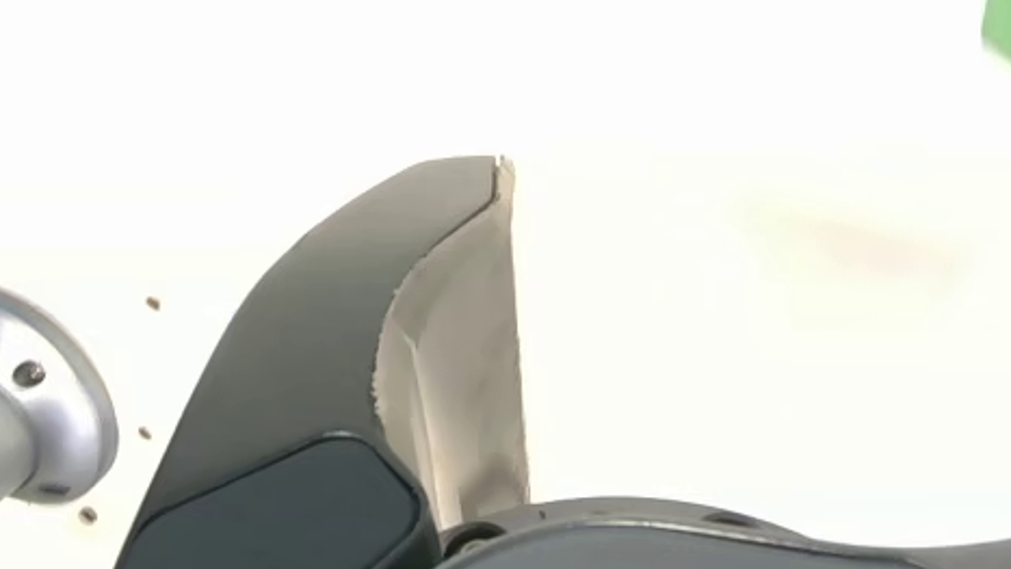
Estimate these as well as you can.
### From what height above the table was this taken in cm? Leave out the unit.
23.5

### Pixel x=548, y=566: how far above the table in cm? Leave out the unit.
19.2

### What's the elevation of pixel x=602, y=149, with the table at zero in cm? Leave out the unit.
0.0

